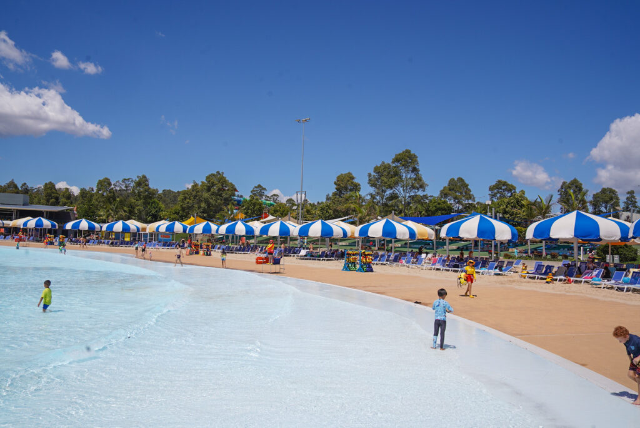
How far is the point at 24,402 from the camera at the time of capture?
580cm

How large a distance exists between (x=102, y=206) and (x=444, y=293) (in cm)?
6878

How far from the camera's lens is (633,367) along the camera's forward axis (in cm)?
500

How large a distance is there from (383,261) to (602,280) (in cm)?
1256

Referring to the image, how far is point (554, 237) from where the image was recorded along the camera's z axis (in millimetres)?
16500

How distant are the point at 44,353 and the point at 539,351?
8.84 metres

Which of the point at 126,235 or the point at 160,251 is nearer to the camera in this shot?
the point at 160,251

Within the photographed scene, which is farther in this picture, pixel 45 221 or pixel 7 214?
pixel 7 214

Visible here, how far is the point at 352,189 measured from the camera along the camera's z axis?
56.6 meters

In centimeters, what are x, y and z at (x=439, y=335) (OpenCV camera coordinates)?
(220, 223, 812)

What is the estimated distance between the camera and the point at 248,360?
7.43 m

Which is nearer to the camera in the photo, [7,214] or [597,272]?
[597,272]

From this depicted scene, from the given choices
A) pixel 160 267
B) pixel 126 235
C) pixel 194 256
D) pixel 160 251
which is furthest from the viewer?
pixel 126 235

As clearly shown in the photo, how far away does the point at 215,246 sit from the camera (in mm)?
43156

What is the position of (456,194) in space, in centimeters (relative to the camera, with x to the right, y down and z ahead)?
(1803, -260, 5828)

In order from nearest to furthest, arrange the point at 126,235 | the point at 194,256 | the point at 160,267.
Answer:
1. the point at 160,267
2. the point at 194,256
3. the point at 126,235

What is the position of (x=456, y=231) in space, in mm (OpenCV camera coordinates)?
(6196, 780, 20031)

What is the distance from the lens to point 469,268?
13117 millimetres

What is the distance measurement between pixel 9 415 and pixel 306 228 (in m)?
23.3

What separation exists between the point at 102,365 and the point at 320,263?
20.5m

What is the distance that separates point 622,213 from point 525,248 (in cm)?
1337

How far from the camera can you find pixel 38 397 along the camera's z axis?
602 cm

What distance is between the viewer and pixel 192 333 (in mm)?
9508
